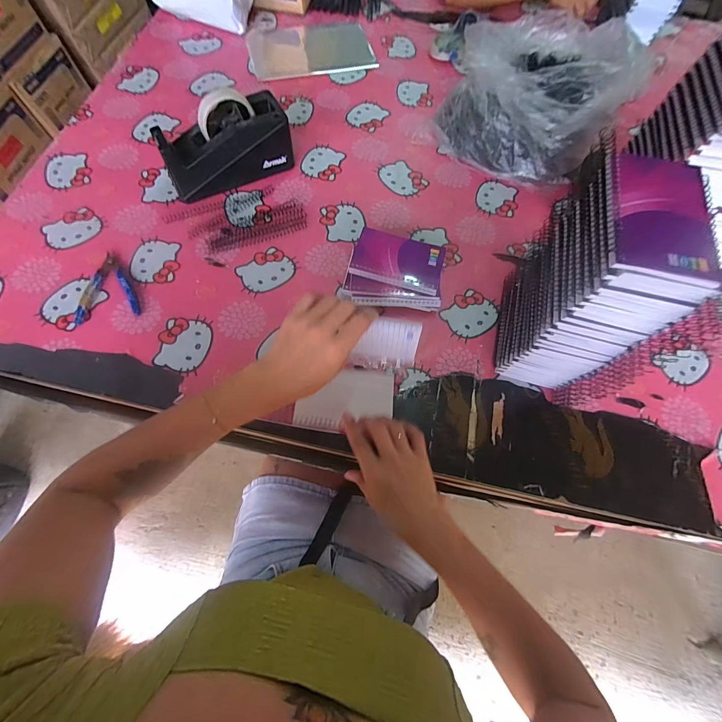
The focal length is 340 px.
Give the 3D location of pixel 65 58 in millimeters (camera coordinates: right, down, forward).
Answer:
(-1424, -1457, 1640)

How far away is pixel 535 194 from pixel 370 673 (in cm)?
71.0

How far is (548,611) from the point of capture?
1.178 meters

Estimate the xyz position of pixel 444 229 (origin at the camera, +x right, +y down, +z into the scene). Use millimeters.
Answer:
(141, -223, 578)

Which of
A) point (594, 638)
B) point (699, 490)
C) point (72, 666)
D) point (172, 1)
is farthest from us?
point (594, 638)

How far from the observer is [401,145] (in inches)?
25.55

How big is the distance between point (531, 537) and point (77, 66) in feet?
9.698

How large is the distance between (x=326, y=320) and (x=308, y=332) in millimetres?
23

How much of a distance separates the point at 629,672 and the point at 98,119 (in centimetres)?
211.4

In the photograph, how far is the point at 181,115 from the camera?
2.193 ft

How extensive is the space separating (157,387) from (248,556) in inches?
11.20

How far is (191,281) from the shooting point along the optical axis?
520 millimetres

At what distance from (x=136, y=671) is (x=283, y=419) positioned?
0.897 ft

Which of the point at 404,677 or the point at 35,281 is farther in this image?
the point at 35,281

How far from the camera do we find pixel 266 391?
13.56 inches

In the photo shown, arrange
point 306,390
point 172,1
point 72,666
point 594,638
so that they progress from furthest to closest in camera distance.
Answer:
point 594,638 > point 172,1 > point 306,390 > point 72,666

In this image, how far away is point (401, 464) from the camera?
38.2 cm

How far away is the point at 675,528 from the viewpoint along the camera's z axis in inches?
16.87

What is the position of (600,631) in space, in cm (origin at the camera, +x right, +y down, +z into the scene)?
(82.4, 92.9, 117.2)

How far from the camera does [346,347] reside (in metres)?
0.343

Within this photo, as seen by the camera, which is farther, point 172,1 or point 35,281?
point 172,1

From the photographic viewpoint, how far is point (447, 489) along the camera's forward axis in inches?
17.97

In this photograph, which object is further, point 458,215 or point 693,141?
point 458,215
